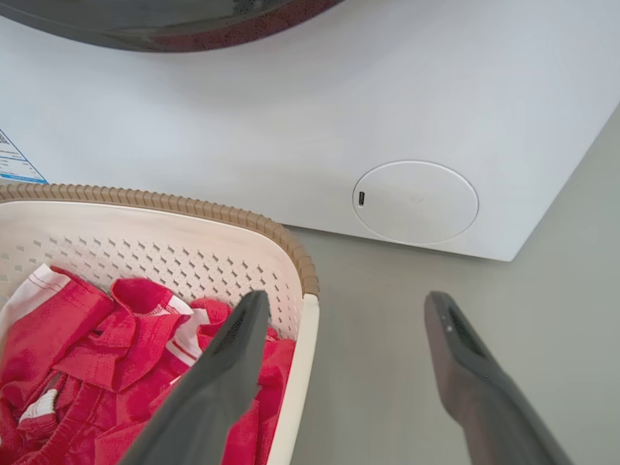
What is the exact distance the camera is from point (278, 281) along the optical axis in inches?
10.03

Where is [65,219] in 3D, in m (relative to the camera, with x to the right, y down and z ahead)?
(-0.173, -0.008, 0.292)

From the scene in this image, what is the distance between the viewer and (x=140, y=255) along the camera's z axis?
0.306 m

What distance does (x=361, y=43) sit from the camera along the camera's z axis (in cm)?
22.1

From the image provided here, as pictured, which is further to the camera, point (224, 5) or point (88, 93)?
point (88, 93)

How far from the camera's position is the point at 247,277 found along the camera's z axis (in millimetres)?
283

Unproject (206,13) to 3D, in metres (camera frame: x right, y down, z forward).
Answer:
(-0.051, -0.109, 0.209)

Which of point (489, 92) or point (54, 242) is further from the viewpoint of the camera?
point (54, 242)

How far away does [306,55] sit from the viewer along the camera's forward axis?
236 millimetres

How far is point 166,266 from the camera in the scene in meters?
0.307

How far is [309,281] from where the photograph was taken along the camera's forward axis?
0.678ft

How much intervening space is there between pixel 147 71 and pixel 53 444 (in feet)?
0.833

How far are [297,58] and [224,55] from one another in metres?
0.046

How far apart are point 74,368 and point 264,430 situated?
0.494 ft

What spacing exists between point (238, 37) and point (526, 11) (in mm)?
146

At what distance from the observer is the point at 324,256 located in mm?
365

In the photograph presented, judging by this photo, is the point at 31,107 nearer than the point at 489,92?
No

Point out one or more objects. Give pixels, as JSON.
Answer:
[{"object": "round service cover", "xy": [413, 202]}]
